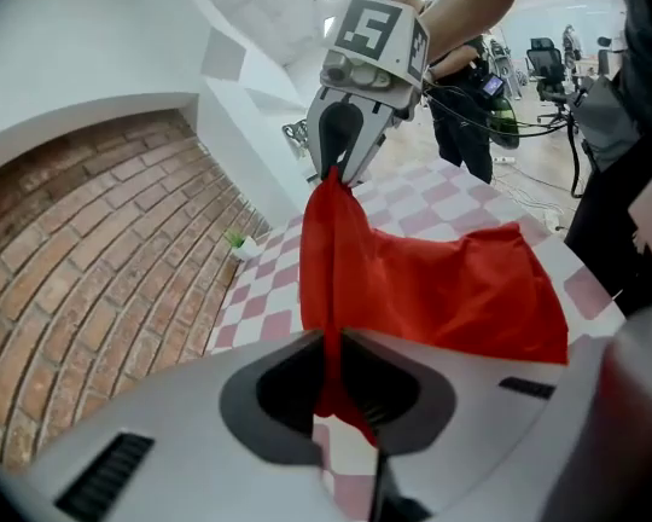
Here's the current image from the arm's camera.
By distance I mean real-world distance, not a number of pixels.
Q1. Measure the straight-line distance from the spot at [302, 353] to the spot at [280, 313]. Tell me briefly.
A1. 32.4 centimetres or so.

Q2. How far off is the spot at [233, 254] from whoever took this picture? Tell me briefly.
A2. Roughly 67.6 centimetres.

Q3. What's the distance from my viewpoint to the spot at [302, 353]? Answer in a sentence.
A3. It's about 9.1 centimetres away.

